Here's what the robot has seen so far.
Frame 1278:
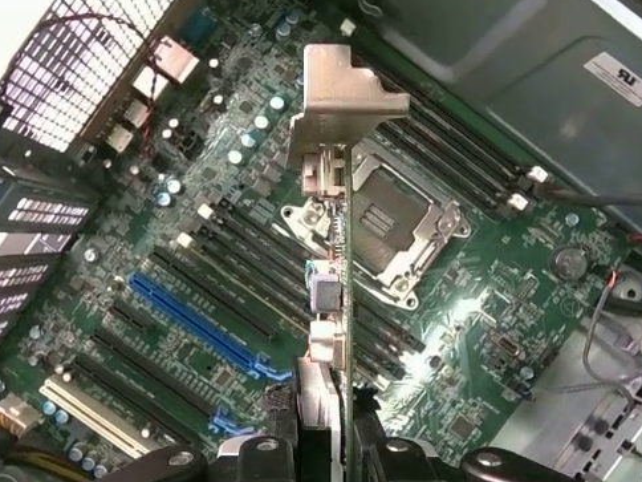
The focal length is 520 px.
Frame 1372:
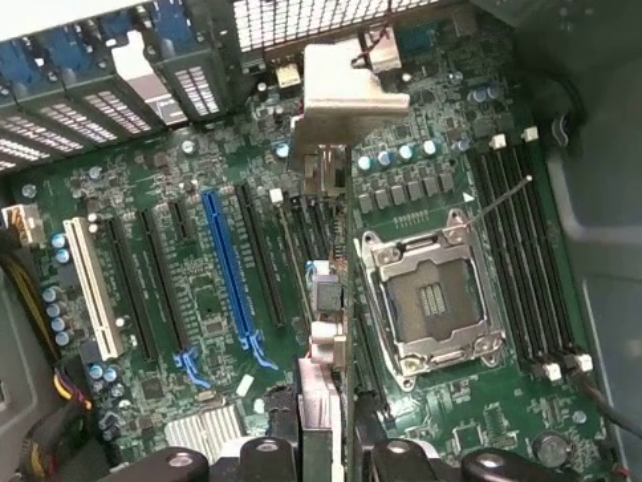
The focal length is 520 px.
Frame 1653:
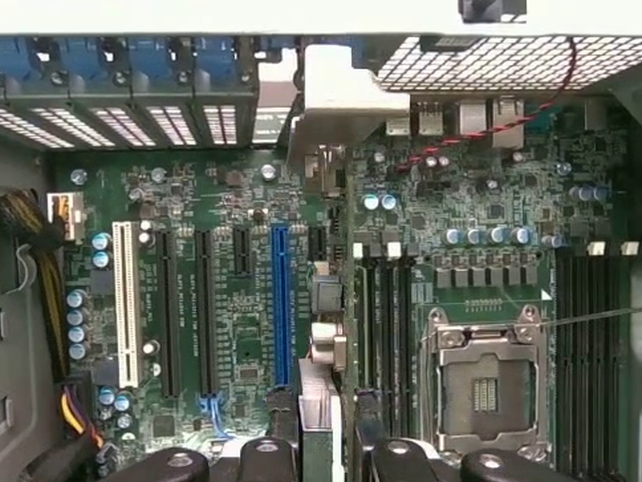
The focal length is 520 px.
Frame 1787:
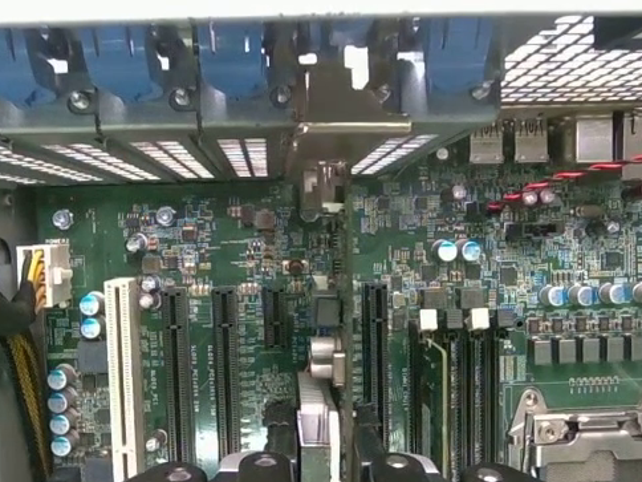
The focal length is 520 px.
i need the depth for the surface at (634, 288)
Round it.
Roughly 9 in from the viewpoint.
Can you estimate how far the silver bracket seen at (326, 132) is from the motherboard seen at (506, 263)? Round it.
Just about 5 in.
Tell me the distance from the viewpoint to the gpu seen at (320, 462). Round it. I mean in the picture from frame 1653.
5 in from the camera.
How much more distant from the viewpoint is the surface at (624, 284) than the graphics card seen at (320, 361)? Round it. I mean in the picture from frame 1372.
by 6 in
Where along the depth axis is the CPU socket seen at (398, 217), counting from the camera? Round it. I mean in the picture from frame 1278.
That's 13 in.
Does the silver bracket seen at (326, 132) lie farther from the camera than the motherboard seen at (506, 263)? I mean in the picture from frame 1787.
nope
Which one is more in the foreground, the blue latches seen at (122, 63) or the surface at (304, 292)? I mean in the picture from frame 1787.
The blue latches seen at (122, 63) is closer.
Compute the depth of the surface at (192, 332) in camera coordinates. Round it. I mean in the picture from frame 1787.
Close to 8 in.
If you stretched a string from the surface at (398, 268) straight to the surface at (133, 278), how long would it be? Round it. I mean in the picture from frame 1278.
About 6 in apart.
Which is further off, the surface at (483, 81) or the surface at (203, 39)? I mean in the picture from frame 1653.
The surface at (483, 81) is further.
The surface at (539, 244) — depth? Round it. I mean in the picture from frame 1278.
It's 13 in away.
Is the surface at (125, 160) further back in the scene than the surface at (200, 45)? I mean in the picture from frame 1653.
yep
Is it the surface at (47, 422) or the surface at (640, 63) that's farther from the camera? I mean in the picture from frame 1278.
The surface at (47, 422) lies farther out.
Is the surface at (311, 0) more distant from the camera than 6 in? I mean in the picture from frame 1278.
yep
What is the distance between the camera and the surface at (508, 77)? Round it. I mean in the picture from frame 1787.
6 in from the camera.
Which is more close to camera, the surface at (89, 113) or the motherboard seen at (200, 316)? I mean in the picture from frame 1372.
The surface at (89, 113).
